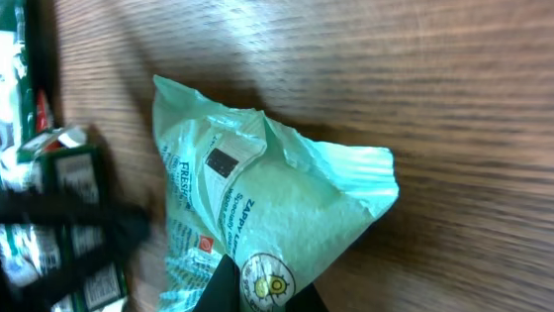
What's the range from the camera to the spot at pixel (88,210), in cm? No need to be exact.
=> 15 cm
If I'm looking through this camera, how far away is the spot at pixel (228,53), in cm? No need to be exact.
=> 11 cm
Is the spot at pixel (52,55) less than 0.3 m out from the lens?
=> Yes
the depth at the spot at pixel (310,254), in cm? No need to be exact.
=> 7 cm
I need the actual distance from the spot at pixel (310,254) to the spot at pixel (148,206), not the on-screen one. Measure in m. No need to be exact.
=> 0.11 m
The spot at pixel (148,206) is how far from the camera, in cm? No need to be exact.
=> 16 cm
